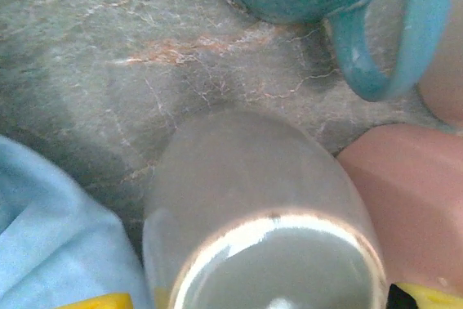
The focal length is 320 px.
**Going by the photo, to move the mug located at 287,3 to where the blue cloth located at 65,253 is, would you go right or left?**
left

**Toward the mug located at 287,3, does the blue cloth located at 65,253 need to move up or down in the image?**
up

